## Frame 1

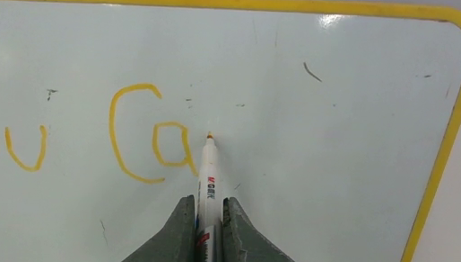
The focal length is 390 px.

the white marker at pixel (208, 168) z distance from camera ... 17 centimeters.
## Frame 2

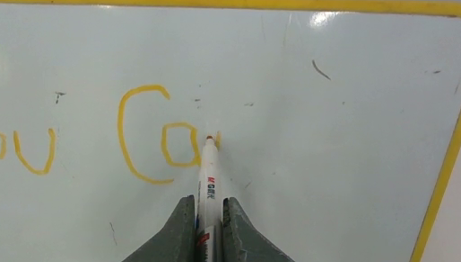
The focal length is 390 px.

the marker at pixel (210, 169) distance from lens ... 17 centimeters.
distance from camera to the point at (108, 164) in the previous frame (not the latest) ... 22 centimeters.
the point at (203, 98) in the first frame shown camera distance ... 20 centimeters.
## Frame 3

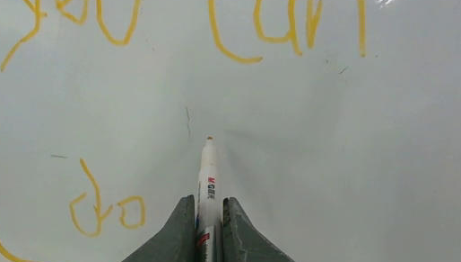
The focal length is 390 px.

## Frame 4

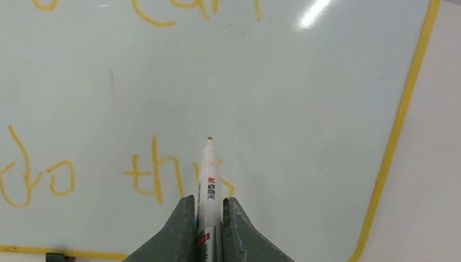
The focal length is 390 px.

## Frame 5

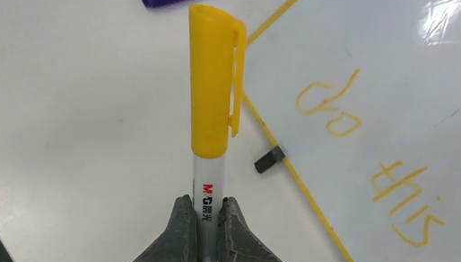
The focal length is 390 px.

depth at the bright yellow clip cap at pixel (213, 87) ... 10 centimeters.
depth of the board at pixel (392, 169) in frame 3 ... 23 centimeters.
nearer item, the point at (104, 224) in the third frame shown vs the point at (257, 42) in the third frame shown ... The point at (257, 42) in the third frame shown.
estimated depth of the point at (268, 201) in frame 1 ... 23 centimeters.
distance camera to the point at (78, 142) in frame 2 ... 21 centimeters.
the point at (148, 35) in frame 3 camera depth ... 21 centimeters.
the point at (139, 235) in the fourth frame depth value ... 30 centimeters.
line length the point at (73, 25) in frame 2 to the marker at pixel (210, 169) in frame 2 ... 10 centimeters.
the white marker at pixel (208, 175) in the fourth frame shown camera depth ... 16 centimeters.
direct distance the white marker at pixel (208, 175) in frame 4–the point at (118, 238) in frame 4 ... 17 centimeters.
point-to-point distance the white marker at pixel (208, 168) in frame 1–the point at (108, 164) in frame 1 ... 7 centimeters.
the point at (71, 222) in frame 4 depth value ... 29 centimeters.
